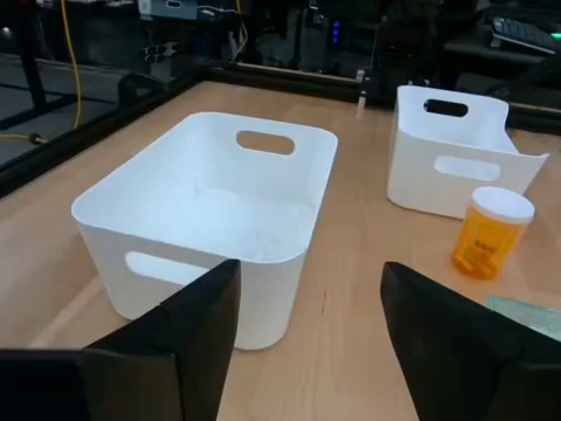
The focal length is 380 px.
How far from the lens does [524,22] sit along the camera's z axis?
1.05 meters

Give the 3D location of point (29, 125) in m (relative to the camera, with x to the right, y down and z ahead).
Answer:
(-1.663, -0.562, 2.481)

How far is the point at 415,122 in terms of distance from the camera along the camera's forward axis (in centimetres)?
52.8

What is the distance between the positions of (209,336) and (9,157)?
256.0 centimetres

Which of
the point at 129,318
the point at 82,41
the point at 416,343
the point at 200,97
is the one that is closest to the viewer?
the point at 416,343

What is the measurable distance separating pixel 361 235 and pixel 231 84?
1.668ft

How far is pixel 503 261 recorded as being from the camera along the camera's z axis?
308mm

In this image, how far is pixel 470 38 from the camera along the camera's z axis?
1013 mm

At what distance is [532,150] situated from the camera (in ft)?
1.92

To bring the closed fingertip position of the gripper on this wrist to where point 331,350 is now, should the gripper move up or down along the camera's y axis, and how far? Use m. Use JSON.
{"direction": "down", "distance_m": 0.070}

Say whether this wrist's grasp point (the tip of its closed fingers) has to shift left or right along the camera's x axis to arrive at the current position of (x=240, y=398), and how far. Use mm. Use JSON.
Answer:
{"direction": "left", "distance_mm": 32}

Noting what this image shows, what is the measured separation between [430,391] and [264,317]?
0.487ft

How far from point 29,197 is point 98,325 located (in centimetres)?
19.5

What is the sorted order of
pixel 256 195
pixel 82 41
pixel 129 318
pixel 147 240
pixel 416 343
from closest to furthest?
1. pixel 416 343
2. pixel 147 240
3. pixel 129 318
4. pixel 256 195
5. pixel 82 41

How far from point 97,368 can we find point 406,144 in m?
0.36

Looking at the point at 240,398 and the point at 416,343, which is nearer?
the point at 416,343

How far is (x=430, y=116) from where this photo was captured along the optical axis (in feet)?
1.72

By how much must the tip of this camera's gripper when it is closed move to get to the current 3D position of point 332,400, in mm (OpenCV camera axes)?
(20, 88, 104)

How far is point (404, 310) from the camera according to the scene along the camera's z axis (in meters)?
0.09

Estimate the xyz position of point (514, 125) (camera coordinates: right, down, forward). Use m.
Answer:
(0.417, -0.151, 0.673)

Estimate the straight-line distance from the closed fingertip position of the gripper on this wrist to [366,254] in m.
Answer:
0.23

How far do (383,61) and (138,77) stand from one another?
41.3 centimetres

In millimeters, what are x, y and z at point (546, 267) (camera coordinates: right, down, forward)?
(235, 50, 333)

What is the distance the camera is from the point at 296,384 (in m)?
0.22

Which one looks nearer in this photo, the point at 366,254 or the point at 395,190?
the point at 366,254

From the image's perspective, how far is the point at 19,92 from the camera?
3.00 meters

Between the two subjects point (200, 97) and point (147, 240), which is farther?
point (200, 97)
